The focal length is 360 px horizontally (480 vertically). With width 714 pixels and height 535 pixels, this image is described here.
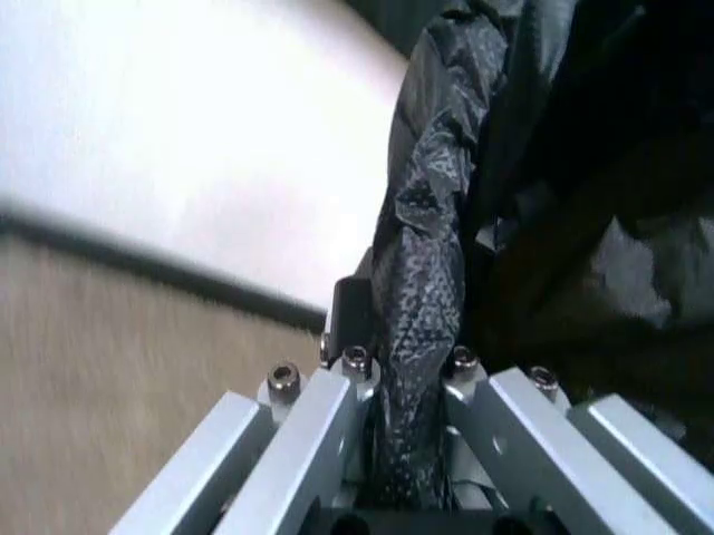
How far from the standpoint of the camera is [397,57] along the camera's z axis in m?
0.393

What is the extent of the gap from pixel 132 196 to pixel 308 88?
239 millimetres

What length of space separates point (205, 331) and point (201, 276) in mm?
67

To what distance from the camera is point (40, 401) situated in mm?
406

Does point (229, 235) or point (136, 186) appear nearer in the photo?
point (136, 186)

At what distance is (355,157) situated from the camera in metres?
0.465

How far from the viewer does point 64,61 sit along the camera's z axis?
33.4 cm

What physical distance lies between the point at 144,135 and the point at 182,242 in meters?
0.133

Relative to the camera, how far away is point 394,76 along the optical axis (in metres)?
0.406

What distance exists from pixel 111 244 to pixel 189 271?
0.101 m

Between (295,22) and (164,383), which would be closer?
(295,22)

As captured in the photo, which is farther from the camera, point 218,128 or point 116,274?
point 116,274

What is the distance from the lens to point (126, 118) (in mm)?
377

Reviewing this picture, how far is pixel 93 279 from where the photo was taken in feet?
1.636

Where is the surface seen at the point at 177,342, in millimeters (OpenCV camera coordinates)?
(-259, 78, 531)

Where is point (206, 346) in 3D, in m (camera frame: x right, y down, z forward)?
(-0.226, 0.086, 0.556)

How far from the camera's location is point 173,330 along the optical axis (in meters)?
0.536

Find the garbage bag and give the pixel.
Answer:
[418, 280]
